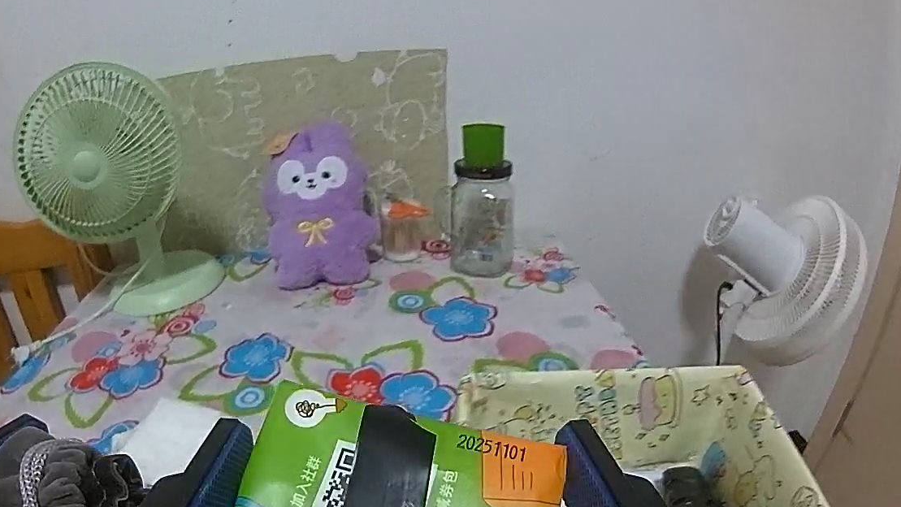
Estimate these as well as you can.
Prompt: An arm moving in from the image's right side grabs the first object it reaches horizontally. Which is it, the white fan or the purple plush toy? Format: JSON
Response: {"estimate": "the white fan"}

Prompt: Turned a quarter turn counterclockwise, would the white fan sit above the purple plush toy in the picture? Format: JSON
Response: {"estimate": "yes"}

